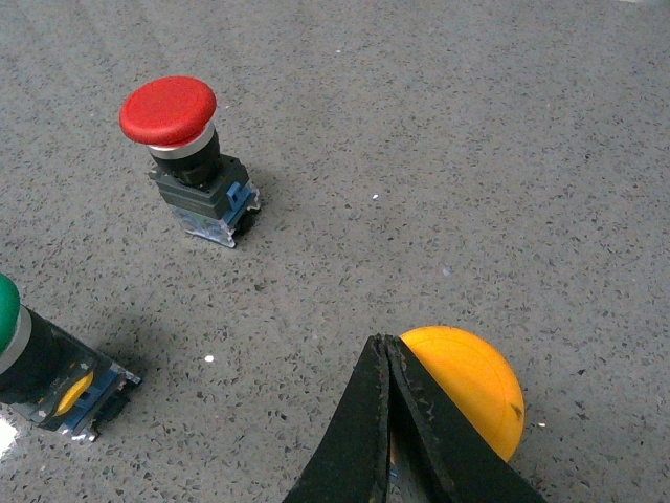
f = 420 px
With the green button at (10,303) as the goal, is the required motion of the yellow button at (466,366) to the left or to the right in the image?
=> Left.
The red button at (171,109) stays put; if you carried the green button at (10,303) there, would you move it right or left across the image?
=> Right.
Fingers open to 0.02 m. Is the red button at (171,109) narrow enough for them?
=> Nope.
